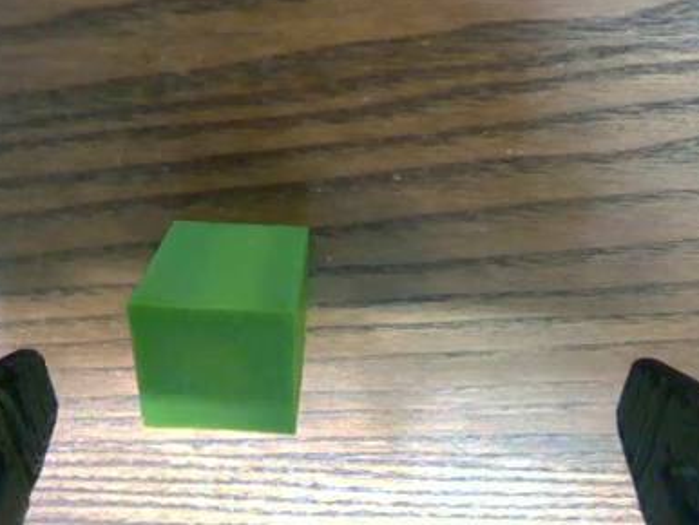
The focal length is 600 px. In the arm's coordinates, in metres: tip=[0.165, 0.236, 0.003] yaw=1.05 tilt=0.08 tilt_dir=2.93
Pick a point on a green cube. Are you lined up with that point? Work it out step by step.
Green cube: at (220, 324)
Going straight down, the gripper lands at: (338, 313)
Error right in the picture ≈ -0.018 m
Error up in the picture ≈ 0.016 m
Picture right, in the arm's axes = (cos(yaw), sin(yaw)) = (cos(1.05), sin(1.05)) = (0.498, 0.867)
Picture up, in the arm's axes = (-sin(yaw), cos(yaw)) = (-0.867, 0.498)
Move = error right × picture right + error up × picture up = -0.018 × (0.498, 0.867) + 0.016 × (-0.867, 0.498) = (-0.023, -0.008) m
Target = tip + move = (0.165, 0.236) + (-0.023, -0.008) = (0.142, 0.228) m
Distance to move = √((-0.023)² + (-0.008)²) = 0.024 m
Lined up (within 0.02 m)? 0.024 ≥ 0.02, so no
